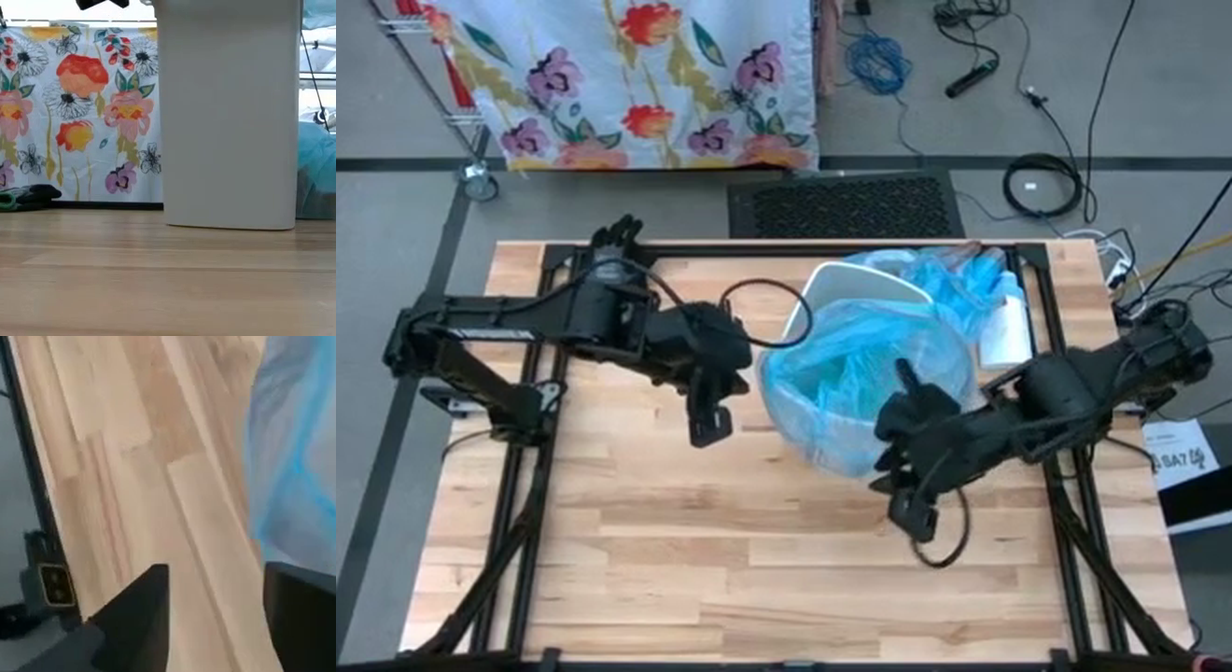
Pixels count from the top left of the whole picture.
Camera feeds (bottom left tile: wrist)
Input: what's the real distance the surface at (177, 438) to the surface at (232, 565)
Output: Around 144 mm.
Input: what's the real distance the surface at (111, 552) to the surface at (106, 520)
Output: Around 35 mm.
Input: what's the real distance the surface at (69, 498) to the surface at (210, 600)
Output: Around 195 mm.
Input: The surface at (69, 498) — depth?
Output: Around 494 mm.
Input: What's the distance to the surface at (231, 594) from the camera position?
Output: Around 410 mm.
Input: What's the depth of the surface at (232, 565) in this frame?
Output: Around 414 mm.
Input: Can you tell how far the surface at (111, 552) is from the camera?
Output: Around 462 mm.
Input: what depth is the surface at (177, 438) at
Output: Around 462 mm.
